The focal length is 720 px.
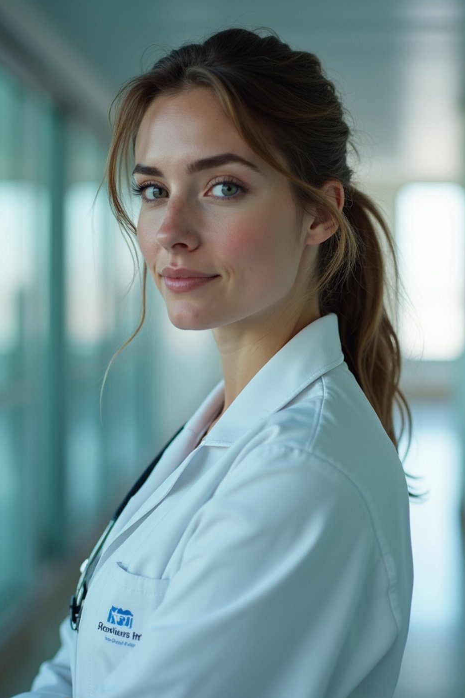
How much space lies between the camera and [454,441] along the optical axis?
311 inches

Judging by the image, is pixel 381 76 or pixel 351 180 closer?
pixel 351 180

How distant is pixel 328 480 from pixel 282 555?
103 mm

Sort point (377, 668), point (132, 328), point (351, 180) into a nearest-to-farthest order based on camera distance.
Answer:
point (377, 668), point (351, 180), point (132, 328)

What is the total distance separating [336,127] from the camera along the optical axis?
1307 mm

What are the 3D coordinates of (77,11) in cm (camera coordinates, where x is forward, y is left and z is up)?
(332, 71, 154)

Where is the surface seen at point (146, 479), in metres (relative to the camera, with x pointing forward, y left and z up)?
(1.41, 0.17, -0.25)

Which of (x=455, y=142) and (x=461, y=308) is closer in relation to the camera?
(x=455, y=142)

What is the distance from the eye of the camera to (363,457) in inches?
36.8

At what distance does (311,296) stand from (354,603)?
611 millimetres

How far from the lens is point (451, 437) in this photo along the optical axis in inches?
321

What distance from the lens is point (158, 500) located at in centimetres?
113

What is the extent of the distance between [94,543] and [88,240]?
2082 millimetres

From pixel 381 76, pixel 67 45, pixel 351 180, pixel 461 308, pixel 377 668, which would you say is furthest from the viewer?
pixel 461 308

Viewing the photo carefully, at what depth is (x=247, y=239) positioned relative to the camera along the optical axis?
1141 millimetres

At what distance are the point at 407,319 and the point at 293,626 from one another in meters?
8.50

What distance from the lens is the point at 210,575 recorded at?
2.76ft

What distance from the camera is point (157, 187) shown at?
1230mm

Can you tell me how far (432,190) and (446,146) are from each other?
143 inches

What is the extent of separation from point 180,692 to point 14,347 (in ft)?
10.3

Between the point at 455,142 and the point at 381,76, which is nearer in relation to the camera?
the point at 381,76

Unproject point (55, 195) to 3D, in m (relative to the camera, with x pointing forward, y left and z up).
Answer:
(4.35, 1.06, 0.92)

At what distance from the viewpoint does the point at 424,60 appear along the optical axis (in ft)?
14.1
